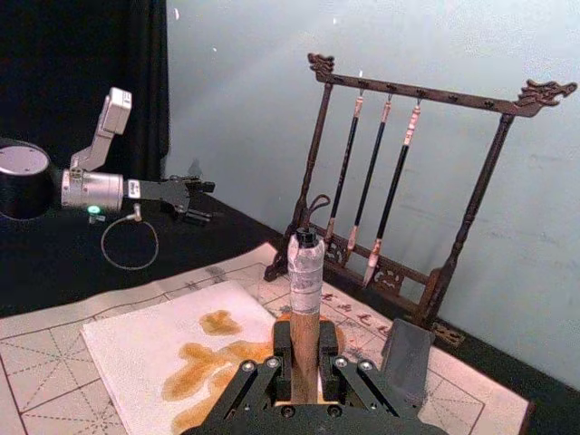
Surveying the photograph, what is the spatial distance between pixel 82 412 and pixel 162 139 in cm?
87.9

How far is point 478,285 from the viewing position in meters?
0.55

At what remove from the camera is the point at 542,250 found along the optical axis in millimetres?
491

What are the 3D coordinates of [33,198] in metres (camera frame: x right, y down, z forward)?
(-0.321, -0.024, 0.445)

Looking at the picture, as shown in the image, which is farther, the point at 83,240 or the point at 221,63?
the point at 221,63

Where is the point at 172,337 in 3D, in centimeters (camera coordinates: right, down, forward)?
(-14.4, 15.0, 44.4)

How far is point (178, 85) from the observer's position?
1014 millimetres

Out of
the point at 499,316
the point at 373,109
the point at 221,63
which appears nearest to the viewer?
the point at 499,316

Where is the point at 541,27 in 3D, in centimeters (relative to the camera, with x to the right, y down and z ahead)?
(32.4, -24.3, 45.2)

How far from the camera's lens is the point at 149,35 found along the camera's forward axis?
98.1 cm

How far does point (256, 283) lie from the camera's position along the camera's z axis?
0.60m

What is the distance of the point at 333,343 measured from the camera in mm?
143

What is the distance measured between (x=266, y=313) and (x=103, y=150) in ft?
1.02

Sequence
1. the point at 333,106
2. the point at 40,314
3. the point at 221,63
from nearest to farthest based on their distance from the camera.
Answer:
the point at 40,314 < the point at 333,106 < the point at 221,63

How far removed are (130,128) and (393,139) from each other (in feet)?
2.59

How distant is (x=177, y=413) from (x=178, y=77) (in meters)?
0.91

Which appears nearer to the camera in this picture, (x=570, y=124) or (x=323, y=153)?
(x=570, y=124)

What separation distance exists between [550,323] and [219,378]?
458mm

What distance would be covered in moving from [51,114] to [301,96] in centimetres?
68.3

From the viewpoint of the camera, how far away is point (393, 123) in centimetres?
60.7

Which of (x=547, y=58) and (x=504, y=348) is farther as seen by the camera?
(x=504, y=348)

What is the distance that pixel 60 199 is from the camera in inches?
18.44

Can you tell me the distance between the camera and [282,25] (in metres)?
0.73
